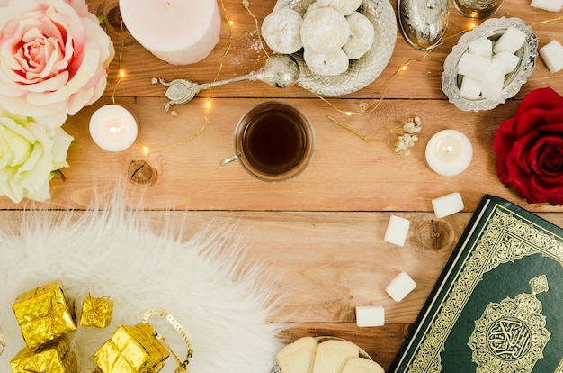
the gold gift box located at (44, 313) physical width ... 4.6 cm.
the silver metal dish located at (510, 78) - width ... 6.4 cm.
the lit tea light candle located at (449, 152) breadth ... 3.9 cm.
the powdered sugar cookie located at (359, 35) major axis length ... 3.4 cm.
distance camera to the silver metal dish located at (510, 78) ... 52.0 cm.
